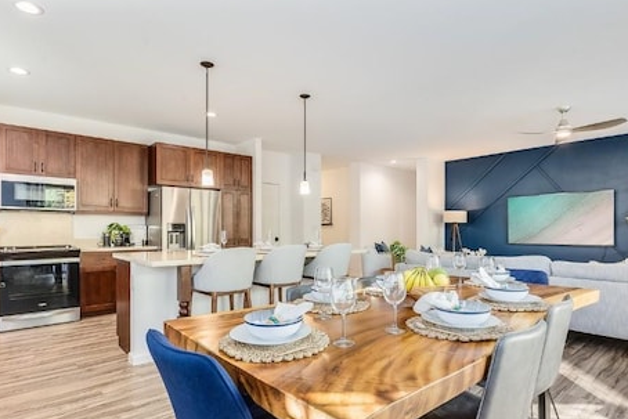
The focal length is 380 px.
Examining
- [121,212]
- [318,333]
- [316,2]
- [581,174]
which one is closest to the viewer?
[318,333]

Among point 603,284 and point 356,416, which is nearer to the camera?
point 356,416

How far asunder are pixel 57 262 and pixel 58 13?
8.95 ft

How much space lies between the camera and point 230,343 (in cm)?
119

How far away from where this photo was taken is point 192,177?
5.24 m

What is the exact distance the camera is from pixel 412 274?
2047mm

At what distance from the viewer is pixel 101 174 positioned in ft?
15.8

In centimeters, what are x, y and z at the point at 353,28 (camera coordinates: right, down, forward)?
(27, -123, 269)

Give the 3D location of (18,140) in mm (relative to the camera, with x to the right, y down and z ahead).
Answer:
(-3252, -751, 4306)

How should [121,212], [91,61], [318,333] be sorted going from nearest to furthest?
[318,333] < [91,61] < [121,212]

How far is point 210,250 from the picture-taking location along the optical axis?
3.28 metres

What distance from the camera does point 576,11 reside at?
2.49m

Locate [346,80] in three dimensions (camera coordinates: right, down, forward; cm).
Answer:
(31, -119, 362)

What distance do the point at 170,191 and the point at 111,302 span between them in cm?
154

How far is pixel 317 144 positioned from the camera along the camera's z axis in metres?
6.21

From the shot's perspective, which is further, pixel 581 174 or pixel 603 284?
pixel 581 174

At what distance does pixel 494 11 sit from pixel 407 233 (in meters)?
7.16

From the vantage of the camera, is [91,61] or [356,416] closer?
[356,416]

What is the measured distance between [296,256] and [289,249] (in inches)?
4.1

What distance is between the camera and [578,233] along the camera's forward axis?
6.12 m

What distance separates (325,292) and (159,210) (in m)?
3.93

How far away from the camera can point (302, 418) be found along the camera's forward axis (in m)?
0.82

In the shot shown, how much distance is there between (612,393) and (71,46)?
4.57 meters
